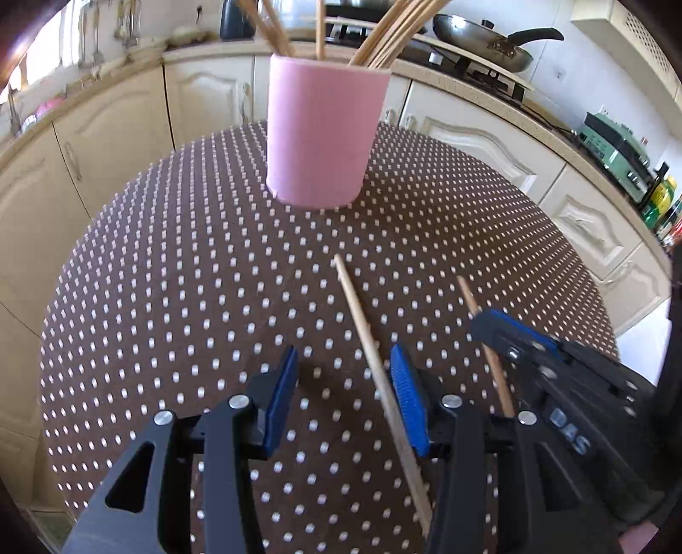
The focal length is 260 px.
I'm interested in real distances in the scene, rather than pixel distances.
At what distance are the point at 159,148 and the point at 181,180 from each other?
0.85m

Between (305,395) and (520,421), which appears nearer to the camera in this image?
(520,421)

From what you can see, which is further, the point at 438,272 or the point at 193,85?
the point at 193,85

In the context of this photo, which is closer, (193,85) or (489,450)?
(489,450)

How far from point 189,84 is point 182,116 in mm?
145

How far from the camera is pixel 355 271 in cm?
16.9

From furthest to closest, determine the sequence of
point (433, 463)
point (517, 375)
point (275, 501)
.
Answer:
point (517, 375)
point (433, 463)
point (275, 501)

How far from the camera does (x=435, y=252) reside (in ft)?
0.63

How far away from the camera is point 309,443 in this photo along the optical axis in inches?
4.19

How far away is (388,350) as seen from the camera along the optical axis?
0.14 m

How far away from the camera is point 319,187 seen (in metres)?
0.18

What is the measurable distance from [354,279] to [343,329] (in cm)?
3.5

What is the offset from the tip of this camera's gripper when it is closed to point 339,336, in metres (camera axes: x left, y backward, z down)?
(0.002, -0.010, -0.007)

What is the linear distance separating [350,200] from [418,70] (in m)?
0.45

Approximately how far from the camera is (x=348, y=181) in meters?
0.18

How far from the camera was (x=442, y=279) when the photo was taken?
0.18 metres

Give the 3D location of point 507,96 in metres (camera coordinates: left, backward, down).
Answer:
(-0.474, -0.497, -0.545)

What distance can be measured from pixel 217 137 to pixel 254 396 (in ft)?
0.94

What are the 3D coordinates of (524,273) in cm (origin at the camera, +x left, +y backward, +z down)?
(-17.0, -20.3, -1.1)

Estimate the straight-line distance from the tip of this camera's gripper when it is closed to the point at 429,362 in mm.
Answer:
53

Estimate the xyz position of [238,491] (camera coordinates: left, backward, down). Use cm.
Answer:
(2.4, -4.2, 4.6)

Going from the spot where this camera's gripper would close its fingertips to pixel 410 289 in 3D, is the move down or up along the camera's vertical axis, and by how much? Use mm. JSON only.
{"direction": "up", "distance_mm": 32}

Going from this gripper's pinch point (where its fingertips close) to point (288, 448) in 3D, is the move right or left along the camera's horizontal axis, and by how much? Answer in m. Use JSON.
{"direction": "left", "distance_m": 0.025}

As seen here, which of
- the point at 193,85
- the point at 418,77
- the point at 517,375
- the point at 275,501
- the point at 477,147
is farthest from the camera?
the point at 193,85

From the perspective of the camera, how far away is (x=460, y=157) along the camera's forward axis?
0.31m

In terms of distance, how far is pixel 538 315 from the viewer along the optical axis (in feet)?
0.59

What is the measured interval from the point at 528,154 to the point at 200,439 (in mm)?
689
